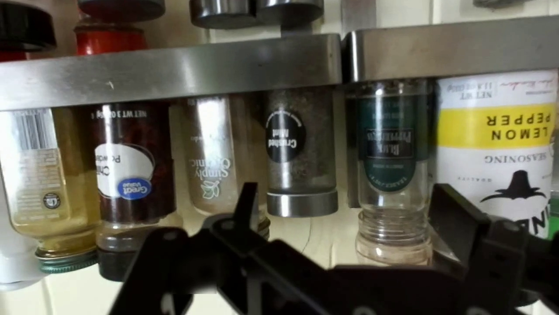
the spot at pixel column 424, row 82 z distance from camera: 186 millimeters
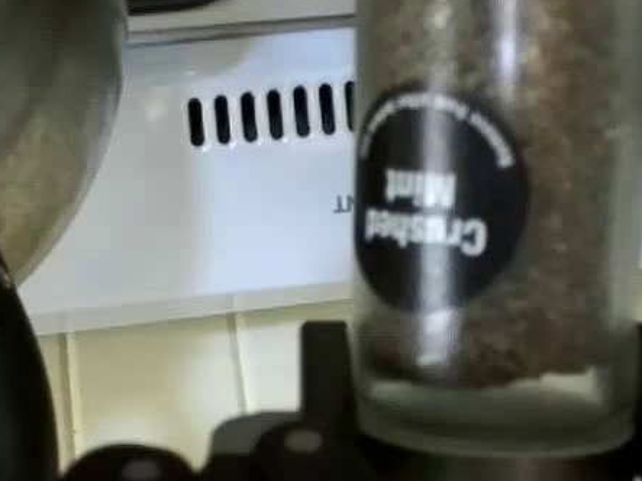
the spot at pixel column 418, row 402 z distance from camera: 140 millimeters
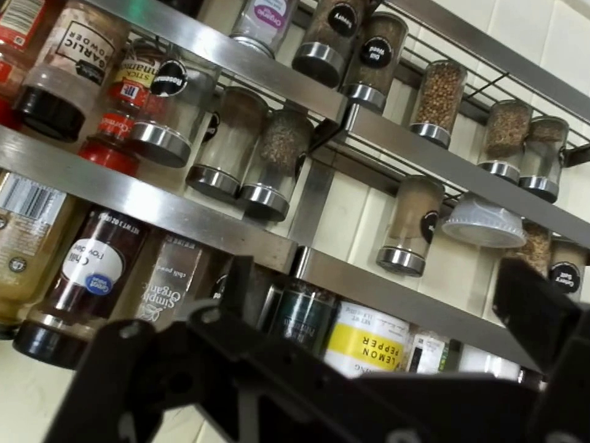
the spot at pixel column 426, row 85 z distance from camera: 455 millimeters
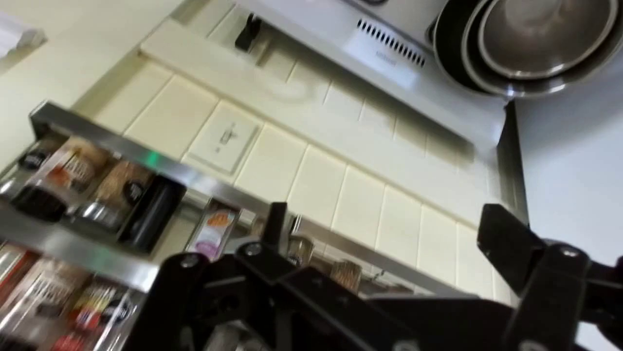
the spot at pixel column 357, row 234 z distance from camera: 590 millimeters
